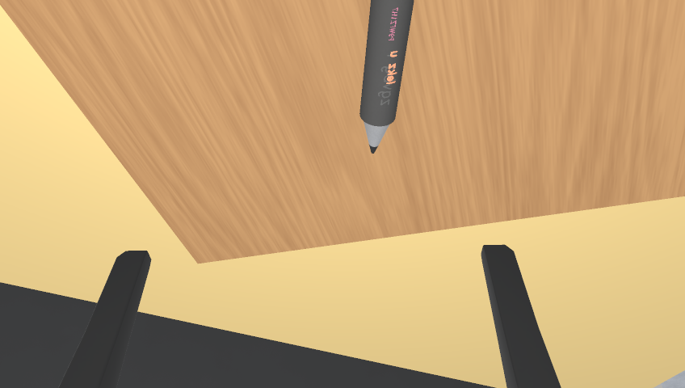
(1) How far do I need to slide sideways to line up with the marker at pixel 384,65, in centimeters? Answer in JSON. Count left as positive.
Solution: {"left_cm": -2.1}
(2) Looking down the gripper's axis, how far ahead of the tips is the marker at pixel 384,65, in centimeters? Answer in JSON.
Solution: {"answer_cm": 10.5}
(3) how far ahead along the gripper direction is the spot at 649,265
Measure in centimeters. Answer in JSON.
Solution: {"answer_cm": 11.0}
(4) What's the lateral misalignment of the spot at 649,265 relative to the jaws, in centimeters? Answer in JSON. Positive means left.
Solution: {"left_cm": -17.6}
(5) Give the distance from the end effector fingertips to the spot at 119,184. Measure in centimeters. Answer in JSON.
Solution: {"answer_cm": 19.8}
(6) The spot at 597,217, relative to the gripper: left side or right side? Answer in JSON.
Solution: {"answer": "right"}
